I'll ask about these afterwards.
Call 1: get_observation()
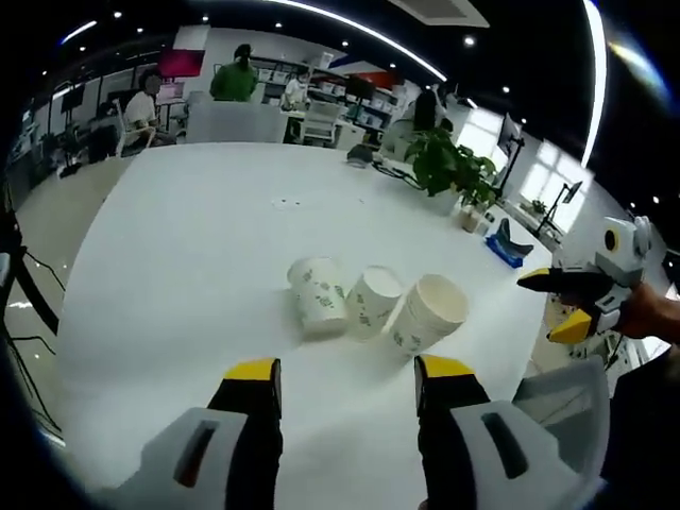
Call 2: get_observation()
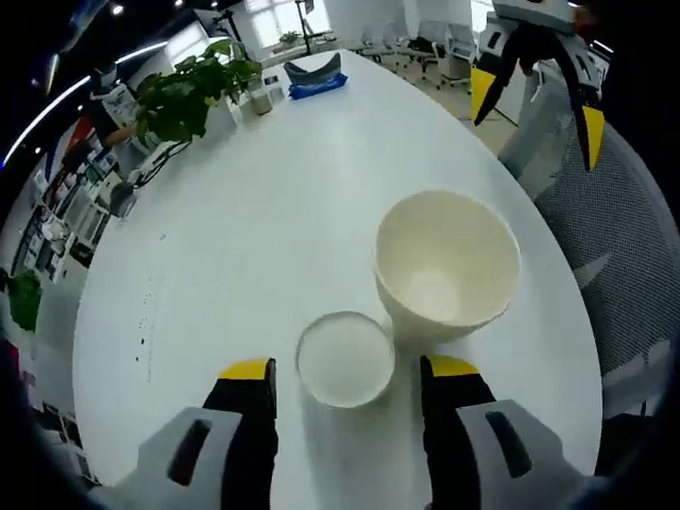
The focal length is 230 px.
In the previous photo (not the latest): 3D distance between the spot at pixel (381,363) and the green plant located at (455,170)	671 mm.
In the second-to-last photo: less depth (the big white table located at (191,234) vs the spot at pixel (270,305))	The spot at pixel (270,305).
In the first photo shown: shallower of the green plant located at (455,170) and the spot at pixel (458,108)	The green plant located at (455,170).
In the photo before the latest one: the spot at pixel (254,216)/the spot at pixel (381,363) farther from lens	The spot at pixel (254,216).
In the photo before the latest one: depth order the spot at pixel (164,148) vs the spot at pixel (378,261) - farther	The spot at pixel (164,148).
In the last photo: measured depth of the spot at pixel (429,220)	128 mm.
